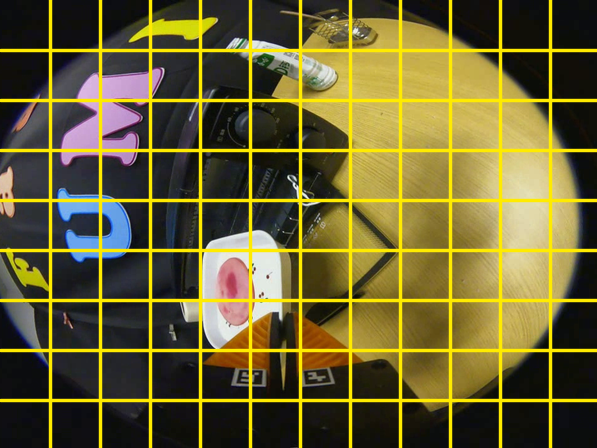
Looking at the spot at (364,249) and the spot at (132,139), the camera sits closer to the spot at (364,249).
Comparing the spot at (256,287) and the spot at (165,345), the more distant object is the spot at (165,345).
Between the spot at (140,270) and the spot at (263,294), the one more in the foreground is the spot at (263,294).
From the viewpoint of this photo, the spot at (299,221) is two hundred sixty-six millimetres away.
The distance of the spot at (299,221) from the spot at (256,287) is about one hundred twenty-two millimetres.
